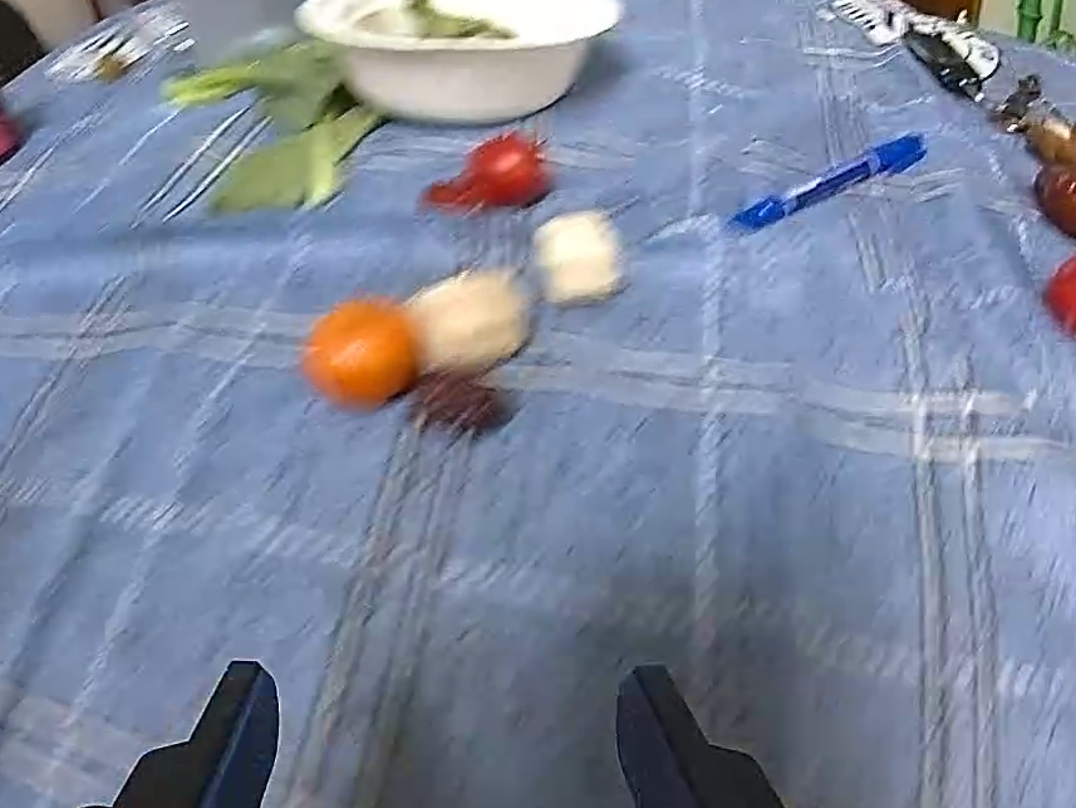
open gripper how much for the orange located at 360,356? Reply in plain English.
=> Around 35 mm across.
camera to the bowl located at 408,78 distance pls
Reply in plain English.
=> Roughly 312 mm from the viewpoint.
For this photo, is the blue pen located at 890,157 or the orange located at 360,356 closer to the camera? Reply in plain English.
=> I'd say the orange.
